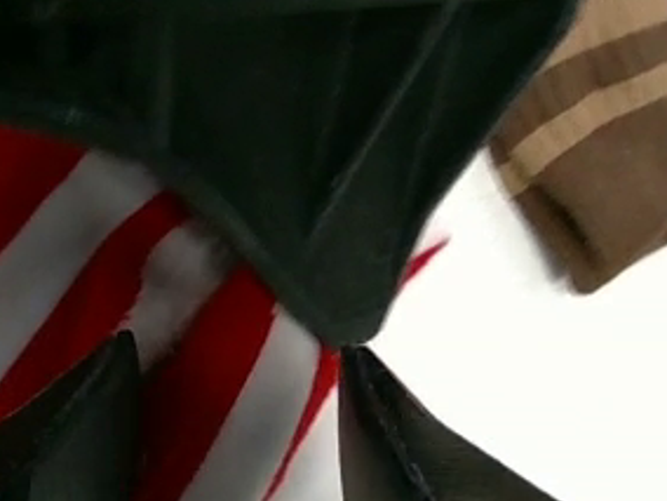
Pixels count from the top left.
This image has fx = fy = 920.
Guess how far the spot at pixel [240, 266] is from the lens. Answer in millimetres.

Somewhere near 166 mm.

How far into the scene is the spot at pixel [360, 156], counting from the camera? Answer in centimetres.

Roughly 13.6 cm.

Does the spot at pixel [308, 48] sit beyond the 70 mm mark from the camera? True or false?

True

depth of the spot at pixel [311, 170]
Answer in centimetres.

13.2 cm or so.

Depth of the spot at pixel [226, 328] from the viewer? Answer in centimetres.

It's roughly 16.2 cm from the lens.

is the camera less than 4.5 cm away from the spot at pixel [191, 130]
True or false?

False

